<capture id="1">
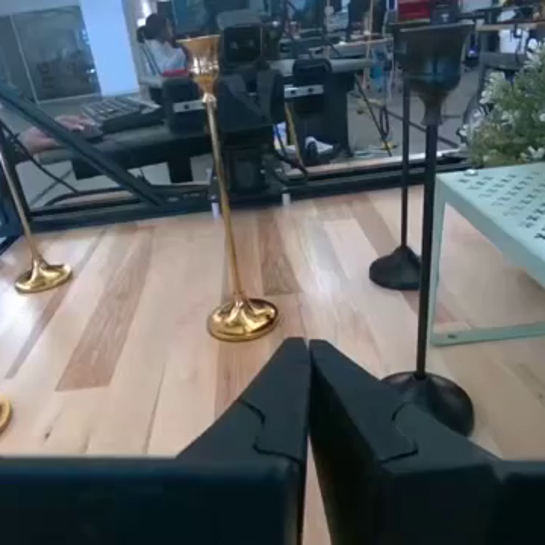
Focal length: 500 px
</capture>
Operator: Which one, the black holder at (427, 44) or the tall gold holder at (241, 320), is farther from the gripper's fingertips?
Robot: tall gold holder
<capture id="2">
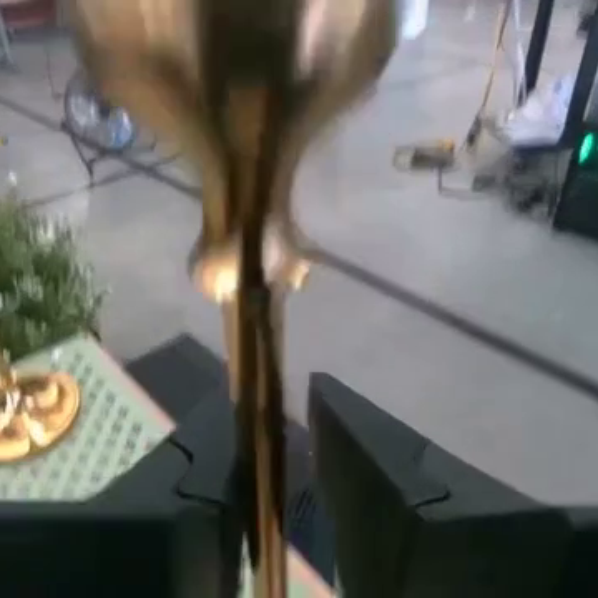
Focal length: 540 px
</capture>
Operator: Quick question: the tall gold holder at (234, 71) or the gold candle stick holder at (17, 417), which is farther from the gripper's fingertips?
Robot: gold candle stick holder
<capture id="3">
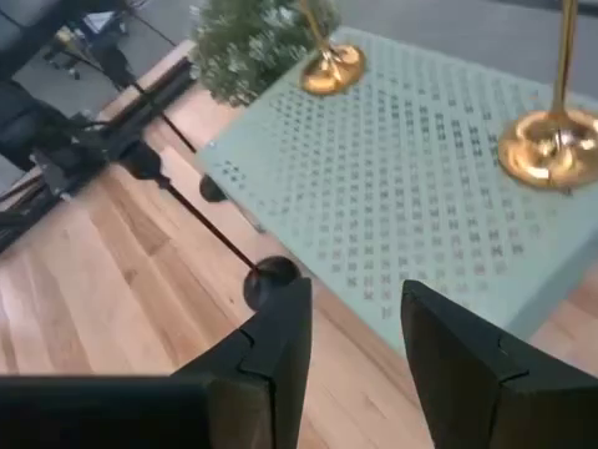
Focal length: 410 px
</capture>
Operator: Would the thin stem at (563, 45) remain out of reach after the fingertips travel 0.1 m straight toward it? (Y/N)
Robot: Y
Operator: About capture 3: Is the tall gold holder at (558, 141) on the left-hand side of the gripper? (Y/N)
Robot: N
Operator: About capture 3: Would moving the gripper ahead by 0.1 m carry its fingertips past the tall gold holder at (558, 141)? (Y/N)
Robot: N
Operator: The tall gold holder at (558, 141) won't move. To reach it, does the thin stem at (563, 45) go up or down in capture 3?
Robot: down
